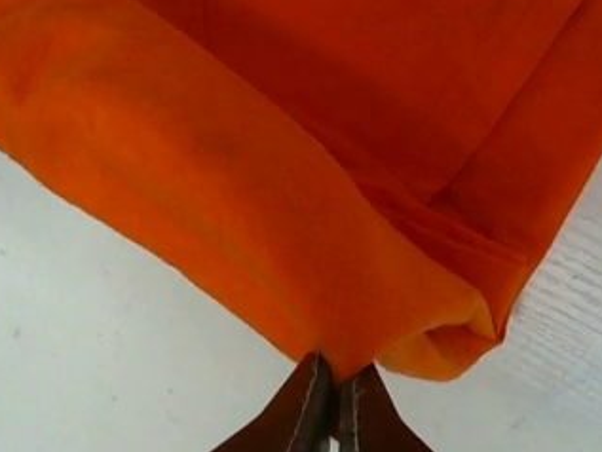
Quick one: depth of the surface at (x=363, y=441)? Estimated at 95 millimeters.
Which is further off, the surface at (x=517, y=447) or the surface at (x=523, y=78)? The surface at (x=517, y=447) is more distant.
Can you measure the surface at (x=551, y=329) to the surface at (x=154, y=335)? 190 millimeters or so.
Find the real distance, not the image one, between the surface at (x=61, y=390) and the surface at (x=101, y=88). Estimated: 268 millimeters.
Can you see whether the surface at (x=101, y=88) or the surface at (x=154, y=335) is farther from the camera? My answer is the surface at (x=154, y=335).
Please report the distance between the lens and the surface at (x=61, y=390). I'd say 406 millimeters.
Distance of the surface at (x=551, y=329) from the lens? Roughly 272 millimeters from the viewpoint.
